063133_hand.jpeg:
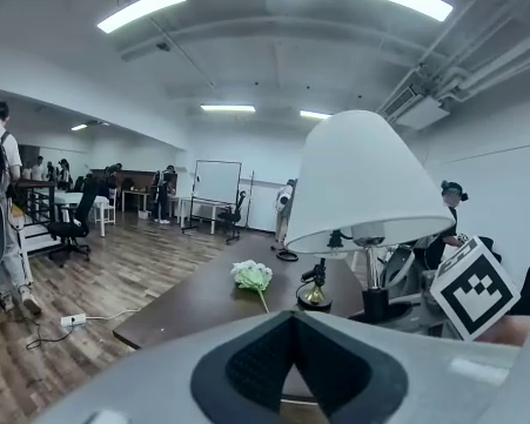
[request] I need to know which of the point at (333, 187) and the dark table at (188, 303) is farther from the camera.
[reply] The dark table at (188, 303)
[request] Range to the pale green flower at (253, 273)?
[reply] 67.7 cm
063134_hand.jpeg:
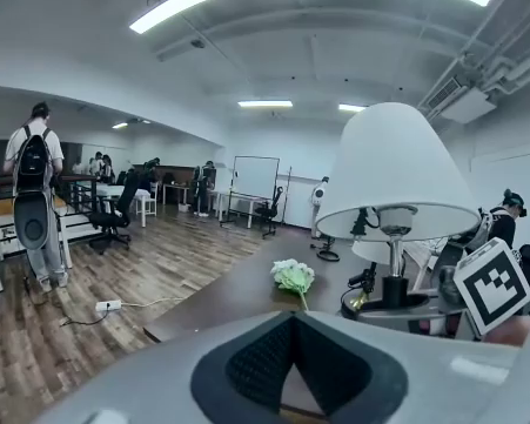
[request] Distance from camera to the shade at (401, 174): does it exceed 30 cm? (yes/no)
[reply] No
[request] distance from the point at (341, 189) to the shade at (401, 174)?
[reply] 6.1 cm
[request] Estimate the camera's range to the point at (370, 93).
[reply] 274.5 cm
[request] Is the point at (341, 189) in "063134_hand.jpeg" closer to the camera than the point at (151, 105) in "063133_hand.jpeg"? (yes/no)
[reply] Yes
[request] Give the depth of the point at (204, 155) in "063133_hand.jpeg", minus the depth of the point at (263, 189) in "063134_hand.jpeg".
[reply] 99.5 cm
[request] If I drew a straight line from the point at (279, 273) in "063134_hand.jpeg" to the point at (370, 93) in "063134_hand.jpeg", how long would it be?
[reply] 386.3 cm
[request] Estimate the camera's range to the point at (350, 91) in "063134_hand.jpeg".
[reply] 290.1 cm
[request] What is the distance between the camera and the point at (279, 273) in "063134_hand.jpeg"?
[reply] 64.0 cm
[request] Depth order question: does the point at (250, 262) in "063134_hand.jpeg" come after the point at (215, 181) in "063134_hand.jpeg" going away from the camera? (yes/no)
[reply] No
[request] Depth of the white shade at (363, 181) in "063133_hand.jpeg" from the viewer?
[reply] 13.0 cm
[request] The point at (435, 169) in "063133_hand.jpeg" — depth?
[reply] 200.9 cm
